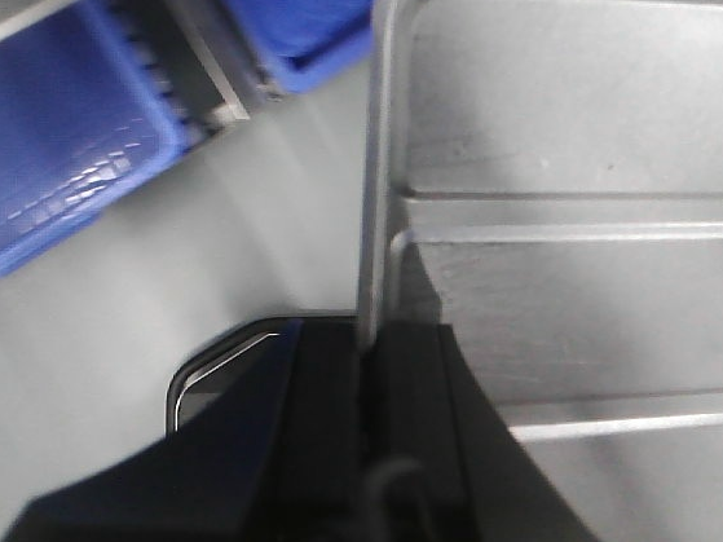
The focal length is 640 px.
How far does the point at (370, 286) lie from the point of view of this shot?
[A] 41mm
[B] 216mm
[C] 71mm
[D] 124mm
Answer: D
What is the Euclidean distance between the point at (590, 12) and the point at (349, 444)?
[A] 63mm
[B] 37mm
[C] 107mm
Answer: C
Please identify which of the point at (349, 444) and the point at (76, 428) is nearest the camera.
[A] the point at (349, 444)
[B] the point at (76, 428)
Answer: A
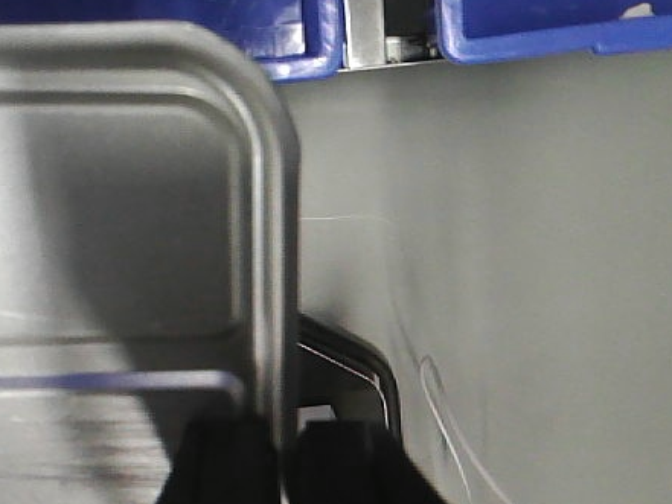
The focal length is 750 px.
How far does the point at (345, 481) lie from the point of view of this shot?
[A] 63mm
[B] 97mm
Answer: B
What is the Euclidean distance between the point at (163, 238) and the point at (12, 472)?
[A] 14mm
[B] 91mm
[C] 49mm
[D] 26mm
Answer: C
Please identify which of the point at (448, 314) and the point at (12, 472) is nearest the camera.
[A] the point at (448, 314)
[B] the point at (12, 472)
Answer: B
